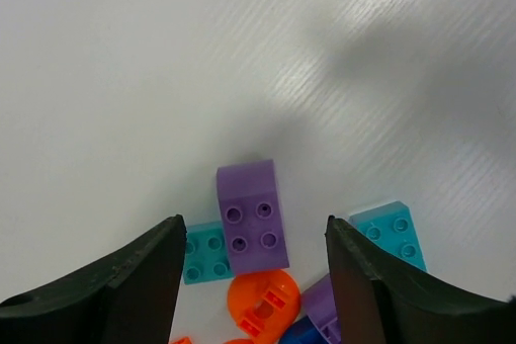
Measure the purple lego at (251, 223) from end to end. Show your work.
Real size ≈ 5.9 cm
Opposite edges: (243, 164), (259, 270)
Size in pixels = √((259 - 243)² + (270 - 164)²) = 107 px
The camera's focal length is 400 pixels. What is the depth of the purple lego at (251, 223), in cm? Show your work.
Distance from the camera = focal length × real size / size in pixels = 400 × 5.9 / 107 = 22.1 cm
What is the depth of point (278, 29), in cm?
23.1
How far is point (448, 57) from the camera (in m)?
0.230
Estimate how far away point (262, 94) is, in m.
0.236
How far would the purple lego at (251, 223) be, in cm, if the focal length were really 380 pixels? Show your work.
Distance from the camera = focal length × real size / size in pixels = 380 × 5.9 / 107 = 21.0 cm
